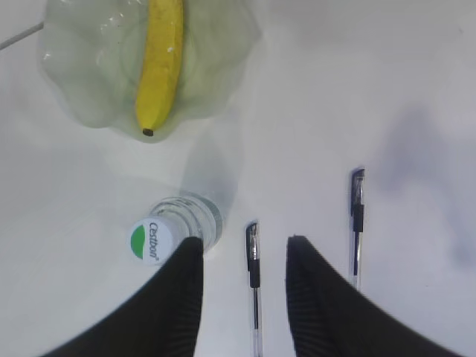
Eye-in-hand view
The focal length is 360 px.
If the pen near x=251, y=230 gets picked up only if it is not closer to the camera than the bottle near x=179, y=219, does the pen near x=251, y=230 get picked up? yes
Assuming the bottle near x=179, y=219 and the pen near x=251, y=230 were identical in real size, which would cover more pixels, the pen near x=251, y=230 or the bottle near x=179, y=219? the bottle
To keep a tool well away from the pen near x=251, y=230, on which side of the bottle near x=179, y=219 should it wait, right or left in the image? left
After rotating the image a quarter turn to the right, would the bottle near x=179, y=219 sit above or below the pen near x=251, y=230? above
